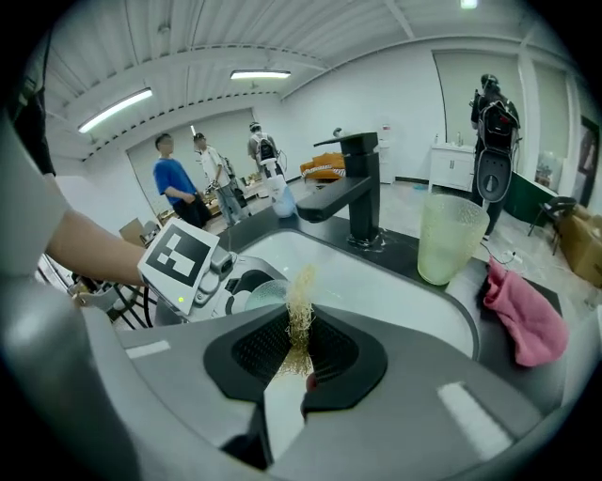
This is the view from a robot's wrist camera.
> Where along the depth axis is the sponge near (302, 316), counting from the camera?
Approx. 8.9 centimeters.
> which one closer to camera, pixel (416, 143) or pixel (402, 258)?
Pixel (402, 258).
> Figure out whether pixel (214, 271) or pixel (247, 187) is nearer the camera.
Pixel (214, 271).
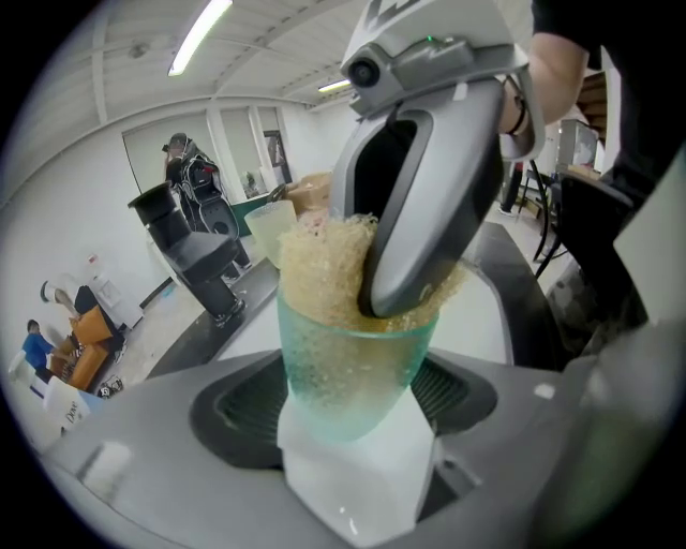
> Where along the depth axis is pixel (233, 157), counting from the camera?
Approx. 233.0 centimeters.
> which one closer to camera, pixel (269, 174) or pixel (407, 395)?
Pixel (407, 395).
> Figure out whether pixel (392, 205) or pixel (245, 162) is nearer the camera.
Pixel (392, 205).
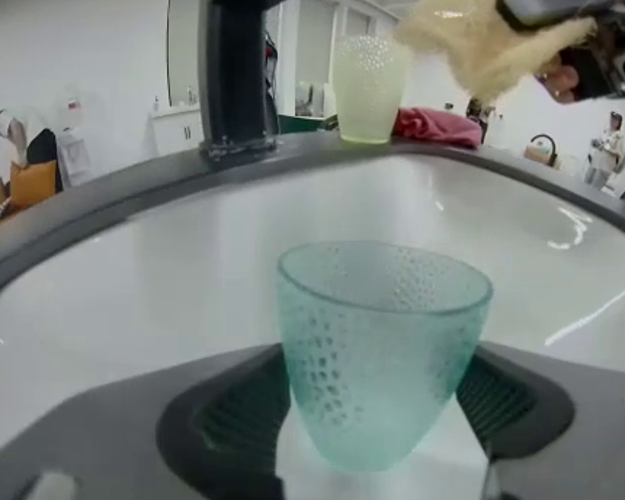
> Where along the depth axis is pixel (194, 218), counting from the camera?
Approx. 12.4 centimeters.
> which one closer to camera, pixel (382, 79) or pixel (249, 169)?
Pixel (249, 169).
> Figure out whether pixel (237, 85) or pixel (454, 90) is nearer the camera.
Pixel (237, 85).
